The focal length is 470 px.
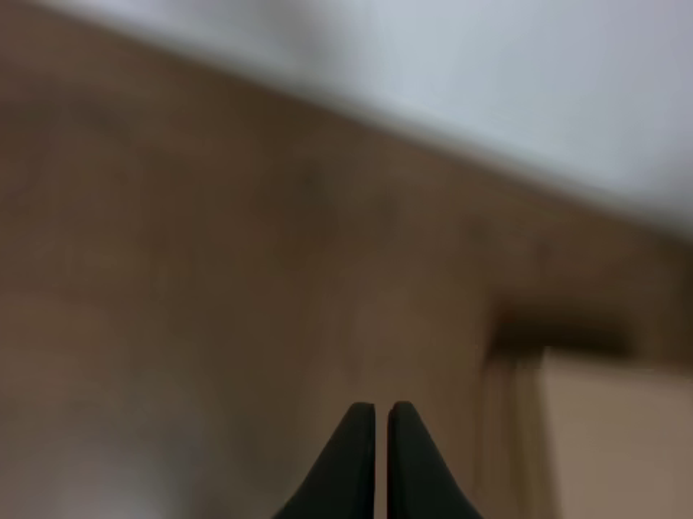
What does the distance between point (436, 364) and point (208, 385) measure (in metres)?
0.230

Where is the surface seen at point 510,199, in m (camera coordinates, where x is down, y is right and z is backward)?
(-0.074, 0.203, -0.568)

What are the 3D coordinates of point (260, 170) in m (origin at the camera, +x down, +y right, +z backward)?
(-0.092, -0.087, -0.491)

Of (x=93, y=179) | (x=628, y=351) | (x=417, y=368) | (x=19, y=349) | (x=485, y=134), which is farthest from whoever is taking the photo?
(x=628, y=351)

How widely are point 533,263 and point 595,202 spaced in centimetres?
14.2

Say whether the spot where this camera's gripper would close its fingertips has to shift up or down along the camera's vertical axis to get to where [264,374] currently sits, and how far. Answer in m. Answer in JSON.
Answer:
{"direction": "down", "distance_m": 0.075}

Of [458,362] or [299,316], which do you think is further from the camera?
[458,362]

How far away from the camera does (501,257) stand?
54.7 centimetres

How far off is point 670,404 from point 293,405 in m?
0.377

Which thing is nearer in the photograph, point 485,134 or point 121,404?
point 121,404

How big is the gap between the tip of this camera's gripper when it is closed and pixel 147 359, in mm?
381

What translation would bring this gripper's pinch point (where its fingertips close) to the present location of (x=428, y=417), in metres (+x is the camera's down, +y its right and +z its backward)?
(0.131, 0.080, -0.387)

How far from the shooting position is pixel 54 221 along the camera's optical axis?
0.430m

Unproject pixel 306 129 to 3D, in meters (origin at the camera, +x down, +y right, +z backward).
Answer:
(-0.142, -0.042, -0.514)

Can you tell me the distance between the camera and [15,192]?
1.402ft

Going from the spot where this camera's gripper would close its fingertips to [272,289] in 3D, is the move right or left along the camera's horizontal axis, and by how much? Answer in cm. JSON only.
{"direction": "left", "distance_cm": 7.8}

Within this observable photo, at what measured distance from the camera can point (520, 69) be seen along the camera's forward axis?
416 millimetres

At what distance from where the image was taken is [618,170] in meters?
0.536

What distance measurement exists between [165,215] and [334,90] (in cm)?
21.7

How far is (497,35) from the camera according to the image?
38.6 cm

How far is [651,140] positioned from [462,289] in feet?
0.831

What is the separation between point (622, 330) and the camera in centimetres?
57.4

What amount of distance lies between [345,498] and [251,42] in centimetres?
47.8

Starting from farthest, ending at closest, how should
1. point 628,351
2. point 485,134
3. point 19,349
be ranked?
point 628,351, point 485,134, point 19,349

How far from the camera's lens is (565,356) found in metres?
0.542

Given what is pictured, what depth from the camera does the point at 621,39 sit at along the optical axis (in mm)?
360

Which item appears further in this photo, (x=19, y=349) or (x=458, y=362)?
(x=458, y=362)
